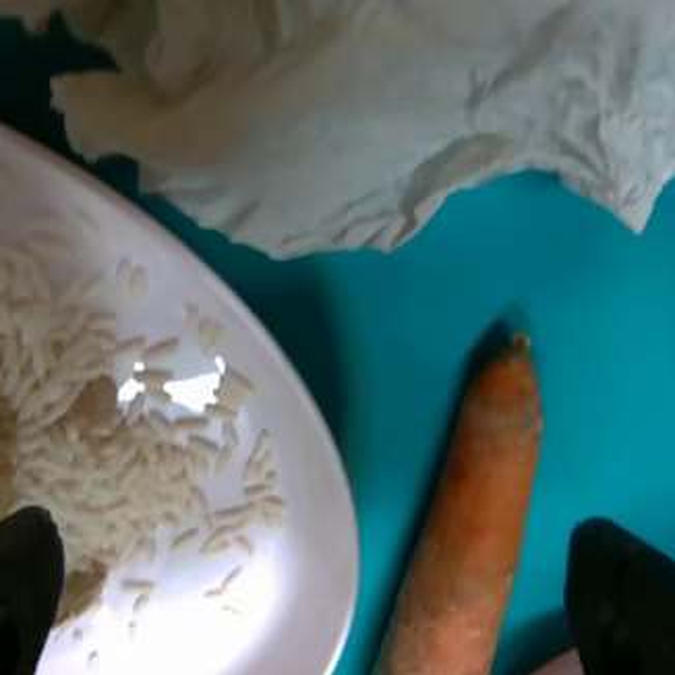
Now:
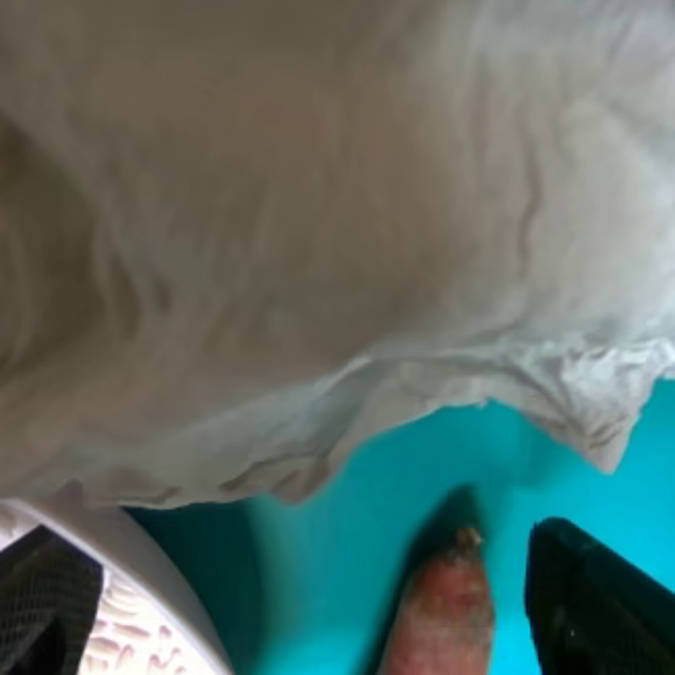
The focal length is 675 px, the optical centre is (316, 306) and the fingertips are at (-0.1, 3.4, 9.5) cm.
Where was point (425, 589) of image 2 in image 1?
[484, 386]
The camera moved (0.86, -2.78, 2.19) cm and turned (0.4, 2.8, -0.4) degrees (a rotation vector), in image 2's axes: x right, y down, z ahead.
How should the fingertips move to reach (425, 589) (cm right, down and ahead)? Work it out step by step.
In image 1: (484, 386)
Lens distortion: small
Corrected for the turn = (484, 386) rotated by (-0.4, -2.8, 0.4) degrees = (449, 391)
Disparity in y = 391 − 589 = -198 px
Pixels from centre = 391 − 306 = 85 px
Depth = (focal length × move down − pixels from centre × move ahead) ÷ disparity = (675 × (-2.78) − 85 × 2.19) ÷ (-198) = (-1876.5 − 186.15) ÷ (-198) = -2062.65 ÷ (-198) = 10.4 cm
Right of the camera = (x − centre x) × depth ÷ focal length = (425 − 316) × 10.4 ÷ 675 = 1.7 cm
Down from the camera = (y − centre y) × depth ÷ focal length = (589 − 306) × 10.4 ÷ 675 = 4.4 cm
Offset = (right, down, depth) − fingertips = (1.7, 4.4, 10.4) − (-0.1, 3.4, 9.5) = (1.8, 1.0, 0.9) cm
If I closed now, would that point be between the fingertips? maybe
